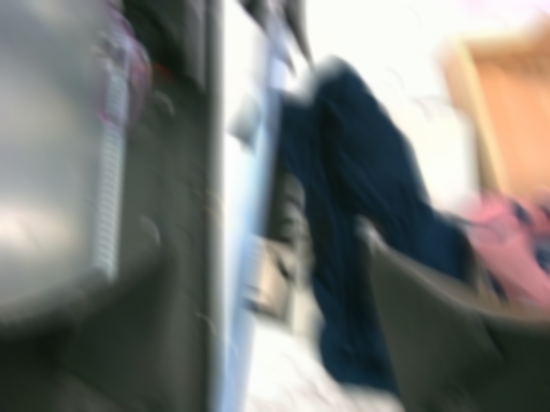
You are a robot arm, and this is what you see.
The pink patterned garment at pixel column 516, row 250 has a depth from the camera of 26.5 centimetres.
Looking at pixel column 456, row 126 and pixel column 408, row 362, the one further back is pixel column 456, row 126.
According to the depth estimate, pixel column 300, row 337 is 42.8 centimetres from the camera.
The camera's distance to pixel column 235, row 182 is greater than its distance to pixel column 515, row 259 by 21.8 centimetres.
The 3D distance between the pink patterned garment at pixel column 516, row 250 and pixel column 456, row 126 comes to 24.8 centimetres.
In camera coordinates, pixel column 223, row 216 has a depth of 46.8 centimetres.
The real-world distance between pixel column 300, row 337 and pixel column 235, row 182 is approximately 22.7 centimetres.
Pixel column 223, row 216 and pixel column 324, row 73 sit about 23.3 centimetres from each other.
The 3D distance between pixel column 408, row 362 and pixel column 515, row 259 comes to 21.8 centimetres.
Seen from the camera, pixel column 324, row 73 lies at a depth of 43.3 centimetres.
